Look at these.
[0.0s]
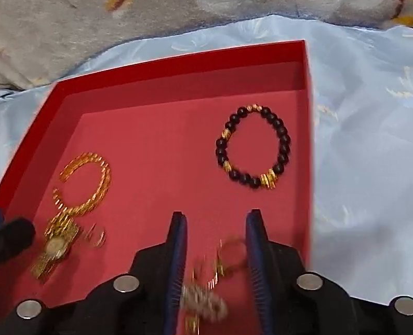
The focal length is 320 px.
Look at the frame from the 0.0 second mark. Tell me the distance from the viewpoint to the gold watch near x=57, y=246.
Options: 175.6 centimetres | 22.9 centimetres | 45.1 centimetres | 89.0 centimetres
22.9 centimetres
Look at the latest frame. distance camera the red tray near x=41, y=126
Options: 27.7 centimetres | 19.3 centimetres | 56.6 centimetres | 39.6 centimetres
27.7 centimetres
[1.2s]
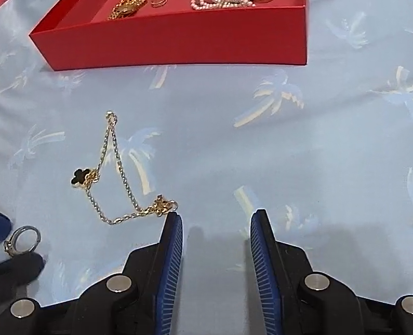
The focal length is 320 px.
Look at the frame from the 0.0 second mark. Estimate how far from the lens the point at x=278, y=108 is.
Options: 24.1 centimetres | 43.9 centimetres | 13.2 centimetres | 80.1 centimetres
24.1 centimetres
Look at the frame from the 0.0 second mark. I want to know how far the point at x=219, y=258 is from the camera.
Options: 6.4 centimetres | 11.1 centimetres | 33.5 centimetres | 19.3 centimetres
19.3 centimetres
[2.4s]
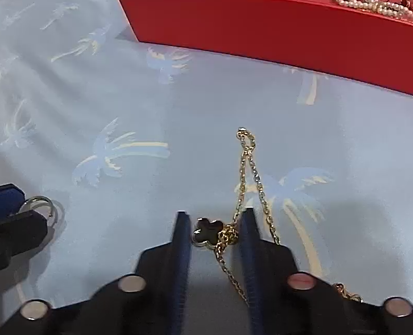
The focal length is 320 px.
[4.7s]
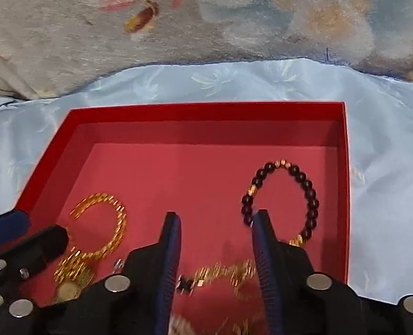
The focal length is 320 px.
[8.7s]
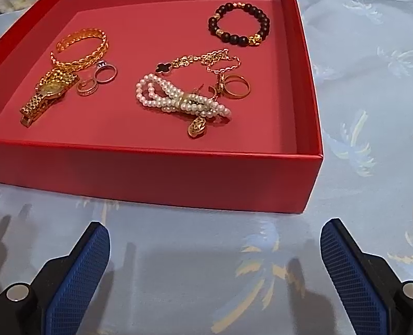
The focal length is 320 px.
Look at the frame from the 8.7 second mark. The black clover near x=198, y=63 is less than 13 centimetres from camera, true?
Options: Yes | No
No
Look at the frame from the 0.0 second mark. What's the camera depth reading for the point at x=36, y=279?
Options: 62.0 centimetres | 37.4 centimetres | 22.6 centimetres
22.6 centimetres
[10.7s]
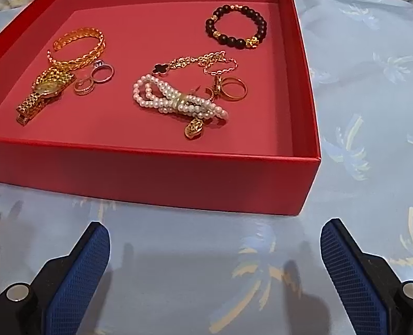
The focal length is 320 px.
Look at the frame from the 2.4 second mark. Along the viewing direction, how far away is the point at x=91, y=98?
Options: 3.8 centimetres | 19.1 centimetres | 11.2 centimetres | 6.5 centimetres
19.1 centimetres
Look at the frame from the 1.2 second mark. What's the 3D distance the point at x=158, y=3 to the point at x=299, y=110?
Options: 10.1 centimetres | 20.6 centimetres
20.6 centimetres
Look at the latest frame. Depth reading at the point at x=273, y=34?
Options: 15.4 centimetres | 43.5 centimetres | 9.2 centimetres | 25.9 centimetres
25.9 centimetres
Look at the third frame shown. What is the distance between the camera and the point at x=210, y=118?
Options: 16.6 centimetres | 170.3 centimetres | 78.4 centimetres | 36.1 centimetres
16.6 centimetres
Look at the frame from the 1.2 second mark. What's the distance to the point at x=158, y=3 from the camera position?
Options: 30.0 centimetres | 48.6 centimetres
30.0 centimetres
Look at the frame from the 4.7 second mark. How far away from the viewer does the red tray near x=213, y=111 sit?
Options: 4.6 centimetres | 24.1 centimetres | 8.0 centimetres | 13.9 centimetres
24.1 centimetres
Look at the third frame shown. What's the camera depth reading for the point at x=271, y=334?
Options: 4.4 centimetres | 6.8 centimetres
6.8 centimetres
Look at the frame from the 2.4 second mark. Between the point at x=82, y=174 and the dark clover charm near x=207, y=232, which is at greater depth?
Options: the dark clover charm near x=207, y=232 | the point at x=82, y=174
the point at x=82, y=174
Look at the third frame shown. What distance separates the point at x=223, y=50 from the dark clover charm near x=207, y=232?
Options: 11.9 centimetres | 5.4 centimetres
11.9 centimetres
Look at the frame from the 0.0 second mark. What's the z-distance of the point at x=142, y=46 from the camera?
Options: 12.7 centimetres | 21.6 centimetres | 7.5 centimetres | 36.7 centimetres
36.7 centimetres
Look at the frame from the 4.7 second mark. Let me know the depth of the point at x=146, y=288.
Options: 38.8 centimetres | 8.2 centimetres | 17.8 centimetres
8.2 centimetres
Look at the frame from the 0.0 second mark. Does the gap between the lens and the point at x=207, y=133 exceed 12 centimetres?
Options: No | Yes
Yes
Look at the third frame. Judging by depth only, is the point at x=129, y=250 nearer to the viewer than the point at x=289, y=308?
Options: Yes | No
No
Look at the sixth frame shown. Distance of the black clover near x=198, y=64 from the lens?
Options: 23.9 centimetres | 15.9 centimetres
23.9 centimetres
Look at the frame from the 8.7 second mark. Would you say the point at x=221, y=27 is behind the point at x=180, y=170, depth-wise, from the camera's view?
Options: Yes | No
Yes
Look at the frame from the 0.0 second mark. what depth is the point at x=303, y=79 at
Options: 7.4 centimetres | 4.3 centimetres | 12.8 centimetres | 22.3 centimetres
22.3 centimetres
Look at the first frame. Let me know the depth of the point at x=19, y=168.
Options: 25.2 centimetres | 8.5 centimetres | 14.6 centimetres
25.2 centimetres
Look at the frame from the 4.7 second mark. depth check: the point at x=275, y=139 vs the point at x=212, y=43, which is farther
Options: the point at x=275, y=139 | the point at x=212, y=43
the point at x=212, y=43
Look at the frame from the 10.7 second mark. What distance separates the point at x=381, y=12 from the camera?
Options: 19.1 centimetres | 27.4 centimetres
27.4 centimetres
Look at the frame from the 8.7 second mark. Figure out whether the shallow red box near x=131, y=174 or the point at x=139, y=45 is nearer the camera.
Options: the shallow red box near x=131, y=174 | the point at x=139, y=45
the shallow red box near x=131, y=174
